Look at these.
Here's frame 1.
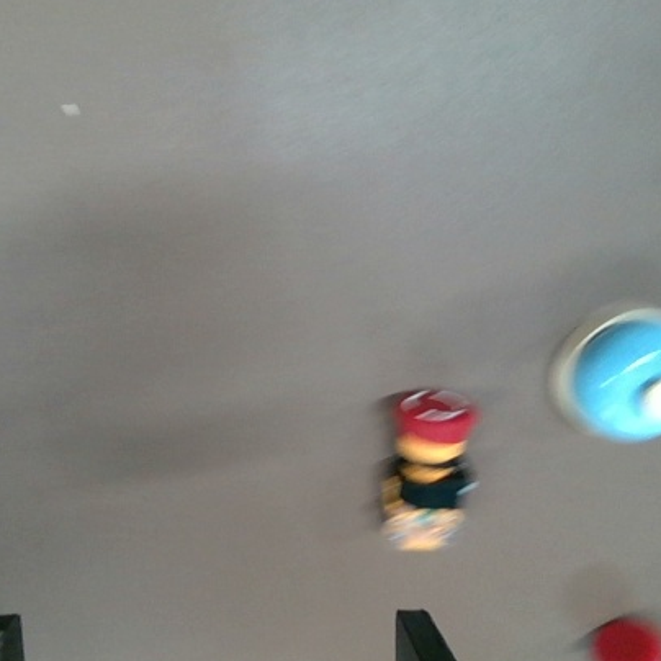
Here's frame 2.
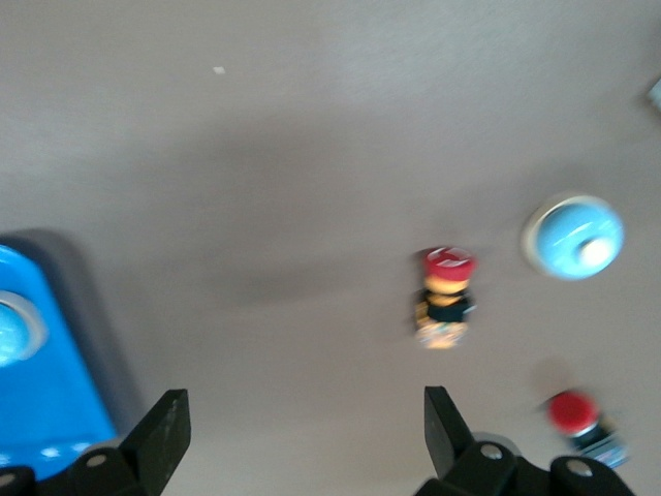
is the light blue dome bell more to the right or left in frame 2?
Right.
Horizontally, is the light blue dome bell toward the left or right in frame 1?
Right.
